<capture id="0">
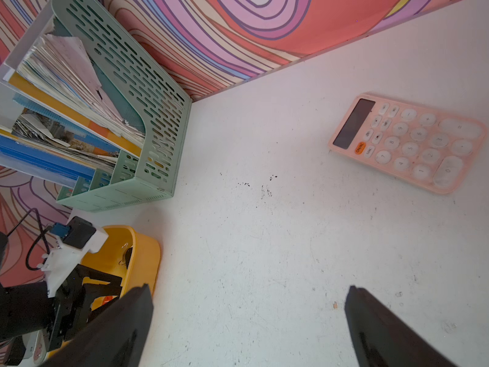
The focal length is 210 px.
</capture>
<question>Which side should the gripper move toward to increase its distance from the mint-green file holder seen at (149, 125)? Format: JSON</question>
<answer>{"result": "right"}</answer>
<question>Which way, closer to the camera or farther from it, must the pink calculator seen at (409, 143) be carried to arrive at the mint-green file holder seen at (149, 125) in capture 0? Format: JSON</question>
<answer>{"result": "farther"}</answer>
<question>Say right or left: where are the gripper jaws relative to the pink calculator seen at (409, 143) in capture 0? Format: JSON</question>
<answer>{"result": "left"}</answer>
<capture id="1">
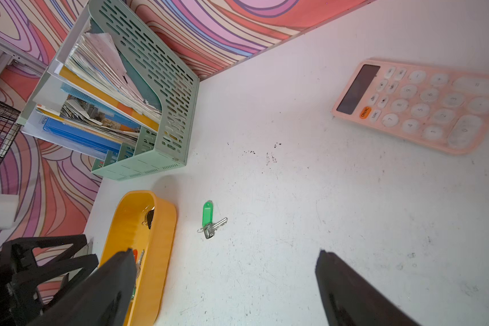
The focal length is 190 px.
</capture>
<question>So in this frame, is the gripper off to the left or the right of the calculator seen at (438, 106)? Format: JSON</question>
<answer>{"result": "left"}</answer>
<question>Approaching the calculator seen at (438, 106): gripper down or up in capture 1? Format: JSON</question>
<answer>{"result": "up"}</answer>
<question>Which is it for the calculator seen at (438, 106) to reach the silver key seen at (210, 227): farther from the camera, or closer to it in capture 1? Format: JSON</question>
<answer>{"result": "farther"}</answer>
